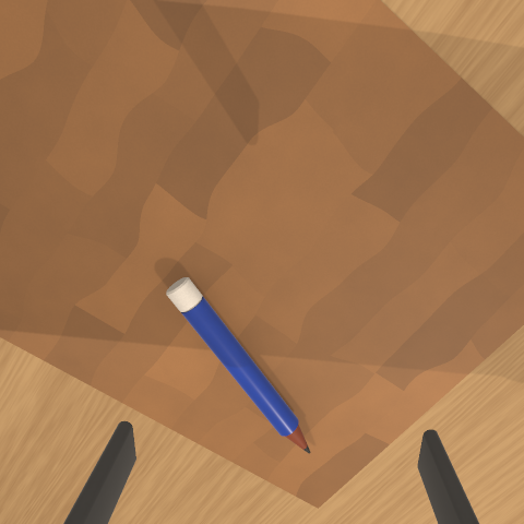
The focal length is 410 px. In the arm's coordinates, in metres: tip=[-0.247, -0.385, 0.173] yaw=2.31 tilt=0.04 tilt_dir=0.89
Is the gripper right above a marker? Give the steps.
Marker: at (235, 359)
Where the gripper would land: (281, 304)
Offset right in the picture: about -0.026 m
Offset up in the picture: about -0.029 m
Picture right, in the arm's axes = (cos(yaw), sin(yaw)) = (cos(2.31), sin(2.31)) = (-0.674, 0.739)
Picture up, in the arm's axes = (-sin(yaw), cos(yaw)) = (-0.739, -0.674)
Move = offset right * picture right + offset up * picture up = -0.026 * (-0.674, 0.739) + (-0.029) * (-0.739, -0.674) = (0.039, 0.000) m
Target = tip + move = (-0.247, -0.385) + (0.039, 0.000) = (-0.208, -0.385) m
Length of the move = sqrt(0.039^2 + 0.000^2) = 0.039 m
Lined up (within 0.02 m)? 0.039 >= 0.02, so no
